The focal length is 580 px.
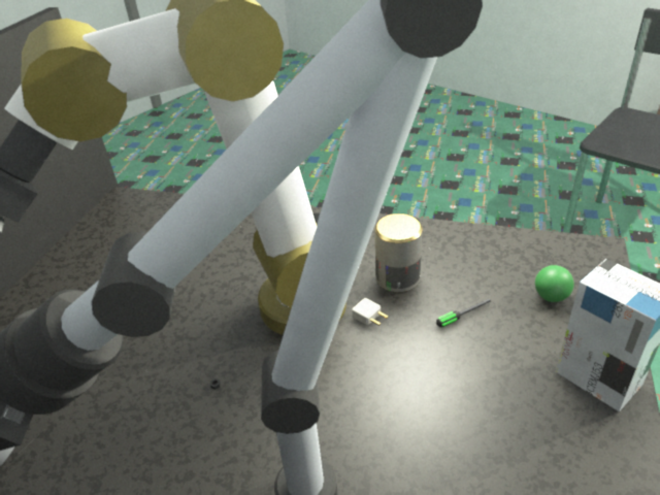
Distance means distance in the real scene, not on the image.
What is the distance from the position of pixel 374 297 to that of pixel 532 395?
0.28m

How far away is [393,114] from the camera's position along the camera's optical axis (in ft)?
1.19

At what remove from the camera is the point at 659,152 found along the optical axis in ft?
6.81

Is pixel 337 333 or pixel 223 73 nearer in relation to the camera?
pixel 223 73

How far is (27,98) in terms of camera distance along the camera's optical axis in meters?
0.61

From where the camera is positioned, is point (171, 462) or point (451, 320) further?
point (451, 320)

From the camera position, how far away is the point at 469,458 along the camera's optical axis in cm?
70.3

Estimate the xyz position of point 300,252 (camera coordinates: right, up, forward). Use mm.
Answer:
(-41, -6, 795)

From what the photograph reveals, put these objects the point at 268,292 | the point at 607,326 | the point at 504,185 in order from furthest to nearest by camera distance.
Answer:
the point at 504,185
the point at 268,292
the point at 607,326

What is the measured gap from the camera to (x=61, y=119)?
631mm

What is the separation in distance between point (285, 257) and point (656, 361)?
1637 millimetres

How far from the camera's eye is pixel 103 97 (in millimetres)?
636

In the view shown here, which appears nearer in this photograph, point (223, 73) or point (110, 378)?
point (223, 73)

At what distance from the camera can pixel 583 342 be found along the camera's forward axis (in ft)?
2.41

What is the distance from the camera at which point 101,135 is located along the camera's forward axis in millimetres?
658

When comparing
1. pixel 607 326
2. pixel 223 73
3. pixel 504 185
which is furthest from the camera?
pixel 504 185

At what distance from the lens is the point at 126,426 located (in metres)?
0.77

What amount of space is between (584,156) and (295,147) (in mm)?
2067

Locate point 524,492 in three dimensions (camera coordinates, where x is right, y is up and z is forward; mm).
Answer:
(224, -283, 665)

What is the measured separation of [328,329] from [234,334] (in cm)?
44.2

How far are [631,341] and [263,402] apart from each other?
1.450 feet

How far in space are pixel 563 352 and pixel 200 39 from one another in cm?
59.4

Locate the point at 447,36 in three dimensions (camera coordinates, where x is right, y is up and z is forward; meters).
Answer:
(0.067, 0.120, 0.328)
